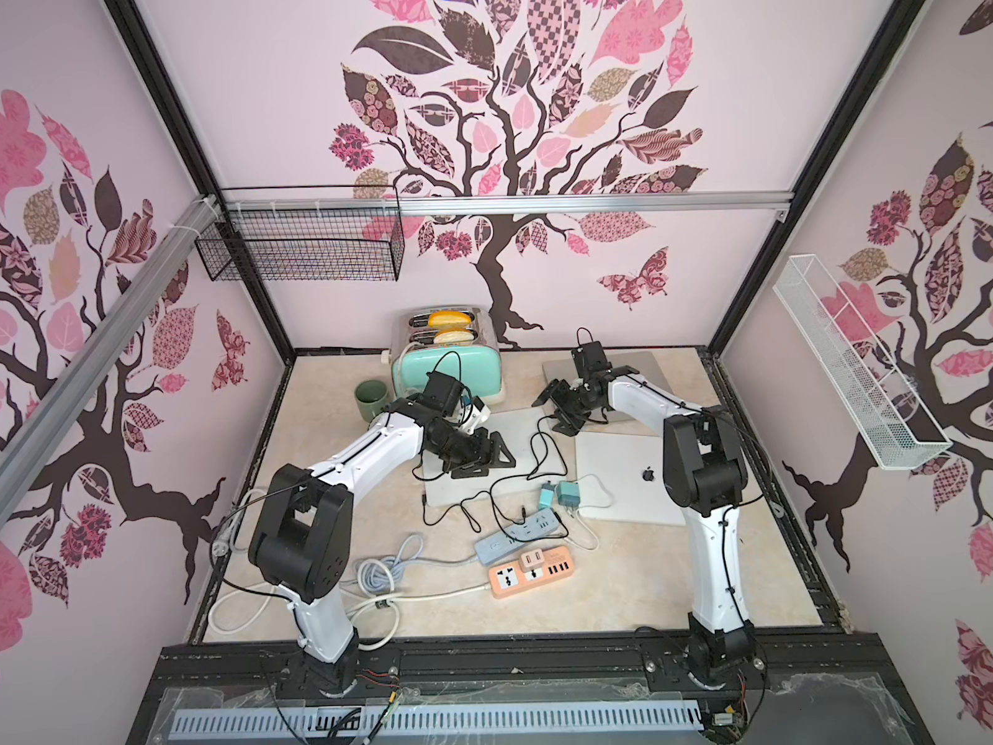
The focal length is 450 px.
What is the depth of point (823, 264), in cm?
88.5
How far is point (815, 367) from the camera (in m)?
0.845
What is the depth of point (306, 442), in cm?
104.4
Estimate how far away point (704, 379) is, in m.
1.179
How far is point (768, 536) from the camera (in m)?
0.905
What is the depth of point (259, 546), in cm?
49.4
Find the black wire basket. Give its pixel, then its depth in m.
(354, 230), 0.952 m
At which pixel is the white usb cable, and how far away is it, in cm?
(612, 501), 92.5 cm
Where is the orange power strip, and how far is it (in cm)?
(506, 580), 82.5 cm
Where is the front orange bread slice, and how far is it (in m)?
(443, 337), 0.996 m
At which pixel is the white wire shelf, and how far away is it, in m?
(836, 343), 0.857 m
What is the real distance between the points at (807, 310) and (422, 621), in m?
0.976
